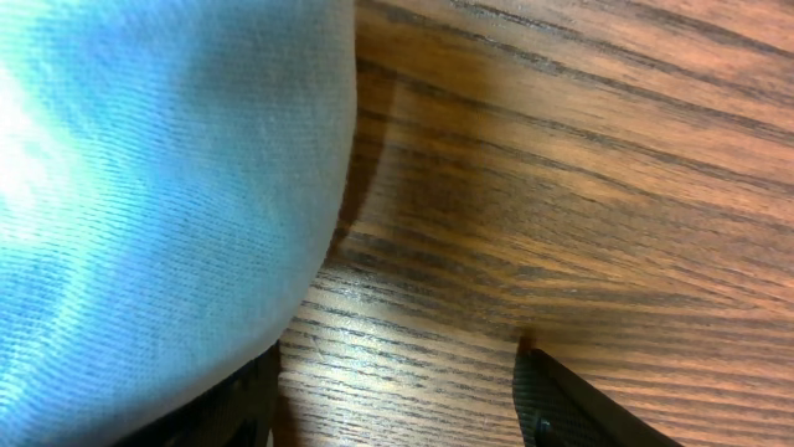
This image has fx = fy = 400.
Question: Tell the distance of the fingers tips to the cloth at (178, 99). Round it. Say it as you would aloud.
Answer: seven centimetres

